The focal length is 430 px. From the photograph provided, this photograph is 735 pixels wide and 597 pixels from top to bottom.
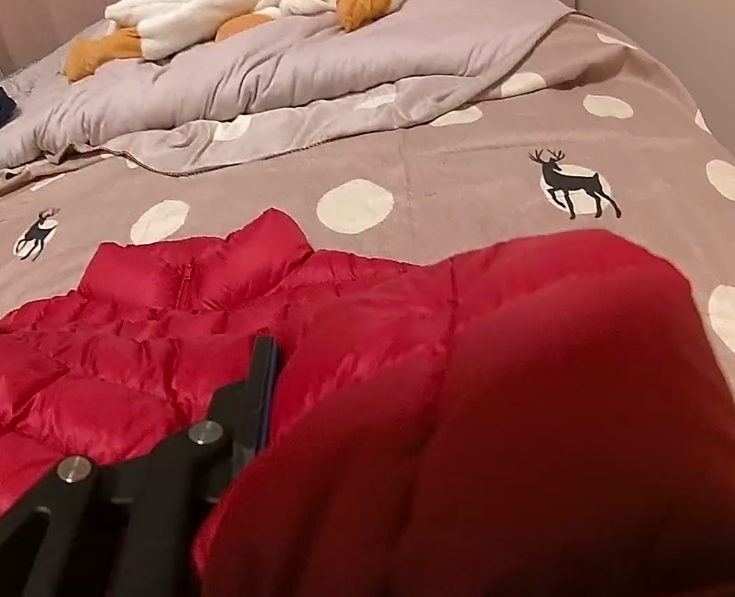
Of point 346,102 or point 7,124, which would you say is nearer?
point 346,102

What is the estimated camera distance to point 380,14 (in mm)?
617

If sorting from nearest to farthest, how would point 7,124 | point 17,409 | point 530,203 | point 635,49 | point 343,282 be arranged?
point 17,409, point 343,282, point 530,203, point 635,49, point 7,124

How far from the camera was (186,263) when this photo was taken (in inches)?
11.92

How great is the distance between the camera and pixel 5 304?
0.343m

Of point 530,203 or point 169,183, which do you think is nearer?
point 530,203

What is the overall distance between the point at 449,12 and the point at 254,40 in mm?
331

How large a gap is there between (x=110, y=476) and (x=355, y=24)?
0.717 metres

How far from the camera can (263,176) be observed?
42.6 cm

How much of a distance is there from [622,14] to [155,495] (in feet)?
4.634

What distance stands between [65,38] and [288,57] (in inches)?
49.45

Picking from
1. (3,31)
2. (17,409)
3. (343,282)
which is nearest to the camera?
(17,409)

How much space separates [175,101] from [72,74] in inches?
19.32

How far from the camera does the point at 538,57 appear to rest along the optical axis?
47.3cm

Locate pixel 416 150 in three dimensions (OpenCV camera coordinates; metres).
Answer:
(0.052, -0.147, 0.417)

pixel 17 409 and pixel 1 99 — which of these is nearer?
pixel 17 409

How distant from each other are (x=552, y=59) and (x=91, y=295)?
1.931 ft

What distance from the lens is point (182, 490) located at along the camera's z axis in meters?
0.063

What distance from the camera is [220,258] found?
0.290m

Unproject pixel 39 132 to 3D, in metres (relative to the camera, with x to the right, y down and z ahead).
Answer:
(-0.546, -0.267, 0.528)

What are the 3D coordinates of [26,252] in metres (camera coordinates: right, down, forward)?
(-0.410, -0.044, 0.401)

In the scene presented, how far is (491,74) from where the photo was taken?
46.5 centimetres

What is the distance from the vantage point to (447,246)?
325 mm
